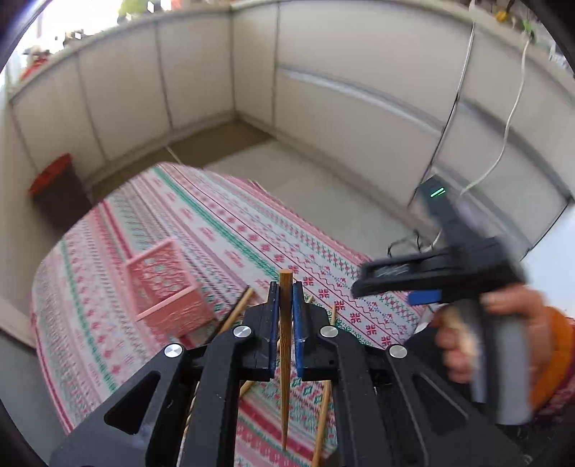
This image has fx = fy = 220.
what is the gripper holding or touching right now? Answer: a thin wooden stick
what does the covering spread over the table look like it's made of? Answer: patterned fabric
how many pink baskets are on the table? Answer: there is one pink basket.
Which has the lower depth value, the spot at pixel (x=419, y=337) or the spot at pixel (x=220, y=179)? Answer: the spot at pixel (x=419, y=337)
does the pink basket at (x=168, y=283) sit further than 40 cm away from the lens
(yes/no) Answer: no
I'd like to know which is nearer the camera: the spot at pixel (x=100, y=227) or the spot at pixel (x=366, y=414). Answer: the spot at pixel (x=366, y=414)
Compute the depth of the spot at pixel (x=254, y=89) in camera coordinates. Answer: ~96.7 cm
